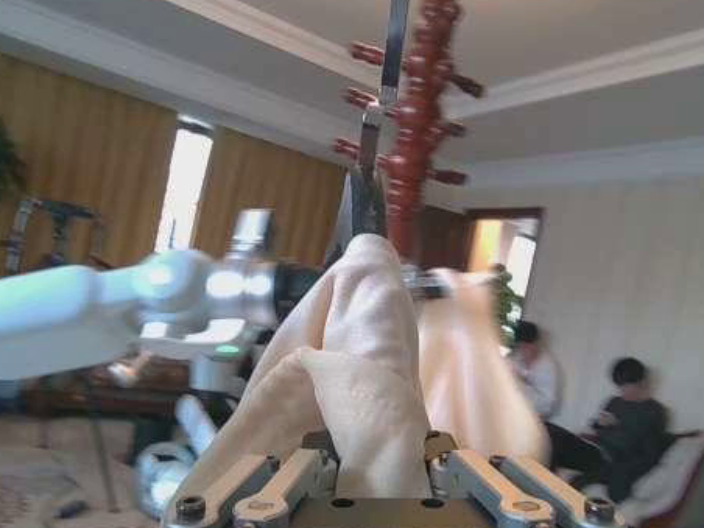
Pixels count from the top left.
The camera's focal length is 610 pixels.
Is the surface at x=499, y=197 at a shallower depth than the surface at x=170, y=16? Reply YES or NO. NO
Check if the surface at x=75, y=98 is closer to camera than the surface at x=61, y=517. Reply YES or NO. NO
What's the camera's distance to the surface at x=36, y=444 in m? 3.02 metres
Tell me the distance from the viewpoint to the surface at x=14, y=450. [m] 2.86 metres
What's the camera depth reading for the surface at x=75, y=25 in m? 3.92 metres
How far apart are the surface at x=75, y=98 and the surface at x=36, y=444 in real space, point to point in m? 2.55 metres
